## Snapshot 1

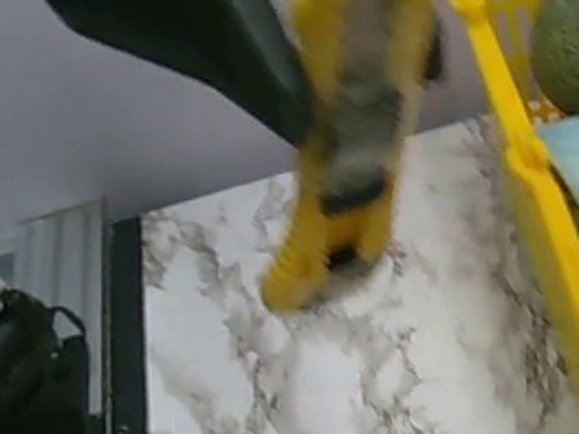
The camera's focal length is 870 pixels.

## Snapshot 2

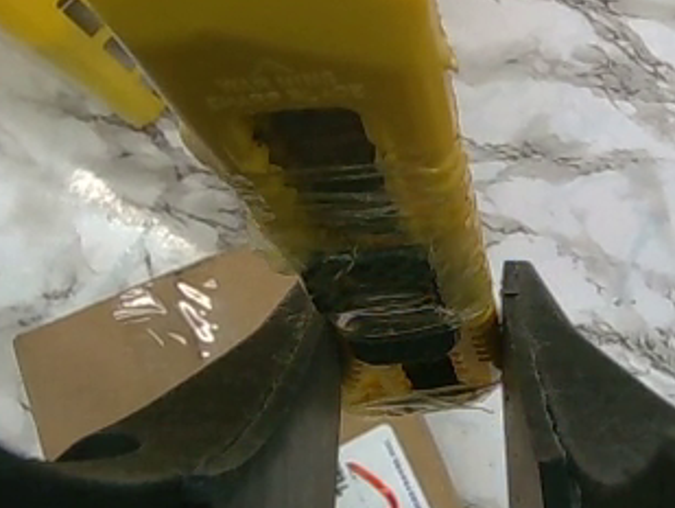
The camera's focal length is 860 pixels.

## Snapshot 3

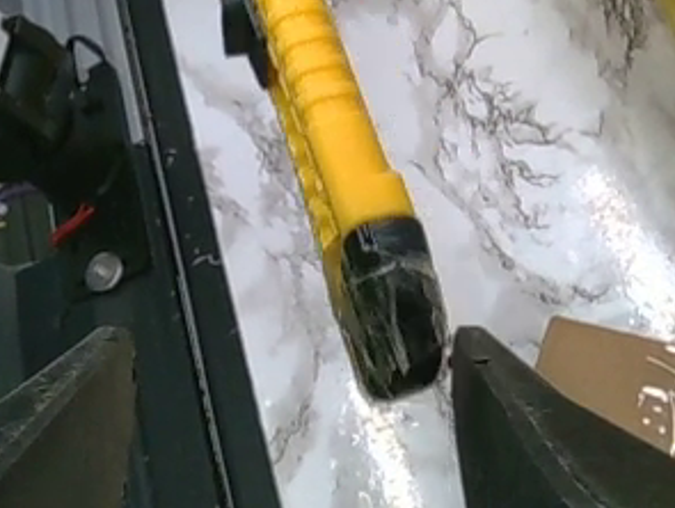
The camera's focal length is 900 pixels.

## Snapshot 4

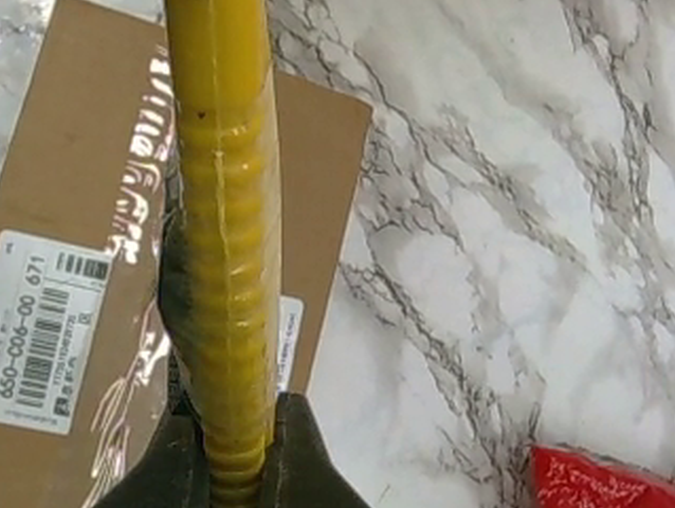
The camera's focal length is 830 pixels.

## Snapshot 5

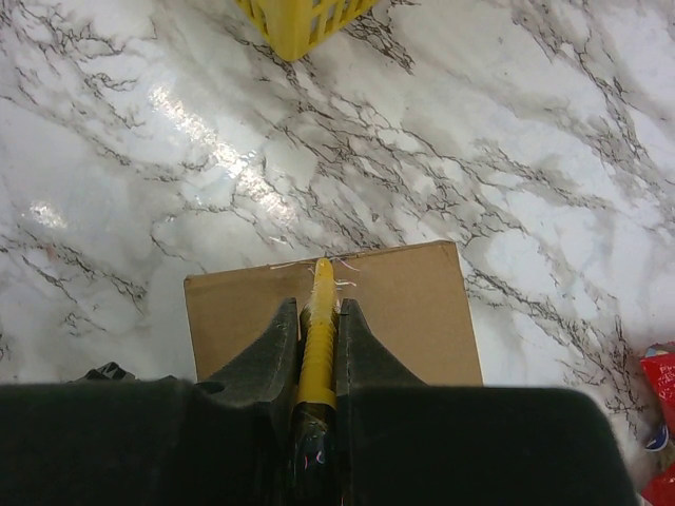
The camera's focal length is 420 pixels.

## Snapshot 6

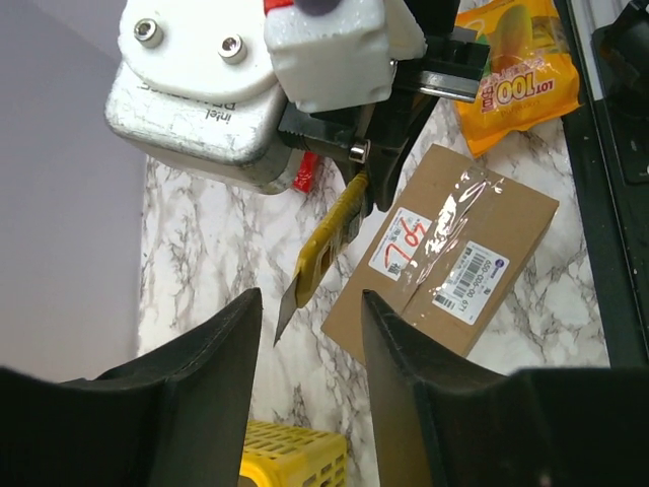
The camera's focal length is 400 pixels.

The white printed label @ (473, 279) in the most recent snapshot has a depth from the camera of 403 mm.
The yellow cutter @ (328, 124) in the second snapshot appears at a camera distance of 69 mm.
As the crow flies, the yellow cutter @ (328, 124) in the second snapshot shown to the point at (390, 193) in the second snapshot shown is 14 mm.
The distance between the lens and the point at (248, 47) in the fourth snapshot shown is 70 mm.
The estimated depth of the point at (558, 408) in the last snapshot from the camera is 31 mm.
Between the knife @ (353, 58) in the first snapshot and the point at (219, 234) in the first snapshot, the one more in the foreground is the knife @ (353, 58) in the first snapshot.
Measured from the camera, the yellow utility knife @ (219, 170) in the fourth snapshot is 76 mm away.
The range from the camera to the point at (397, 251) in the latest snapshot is 442 mm.
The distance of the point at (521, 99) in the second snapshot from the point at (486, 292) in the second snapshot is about 390 mm.
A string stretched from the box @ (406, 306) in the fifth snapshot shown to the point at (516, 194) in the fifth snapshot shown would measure 171 mm.
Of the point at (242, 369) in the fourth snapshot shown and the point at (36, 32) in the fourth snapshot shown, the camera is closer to the point at (242, 369) in the fourth snapshot shown.
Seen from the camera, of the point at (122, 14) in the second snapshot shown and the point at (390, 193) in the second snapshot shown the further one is the point at (390, 193) in the second snapshot shown.
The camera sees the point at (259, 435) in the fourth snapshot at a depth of 104 mm.
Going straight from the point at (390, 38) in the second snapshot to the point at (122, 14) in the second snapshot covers 18 mm.
